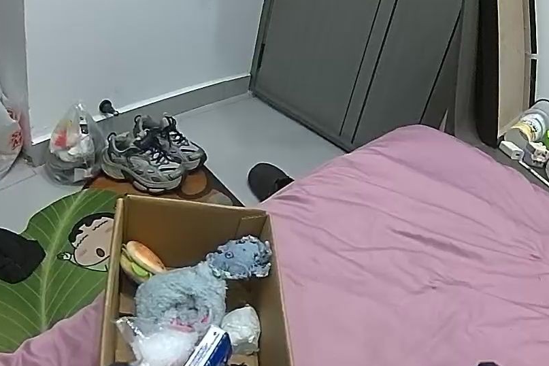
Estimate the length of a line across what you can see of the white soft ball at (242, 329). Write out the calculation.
Physical span ~ 4.6 cm
Edge pixels: (234, 310), (252, 353)
Span in the image = sqrt((252 - 234)**2 + (353 - 310)**2) = 47 px
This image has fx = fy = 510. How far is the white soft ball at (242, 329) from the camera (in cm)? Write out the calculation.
Distance = focal length * physical span / span in the image = 510 * 4.6 / 47 = 49.9 cm
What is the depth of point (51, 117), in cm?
131.4
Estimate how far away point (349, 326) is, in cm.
55.7
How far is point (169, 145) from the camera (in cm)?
138.4
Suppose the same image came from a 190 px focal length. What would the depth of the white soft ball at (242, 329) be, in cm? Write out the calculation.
Distance = focal length * physical span / span in the image = 190 * 4.6 / 47 = 18.6 cm
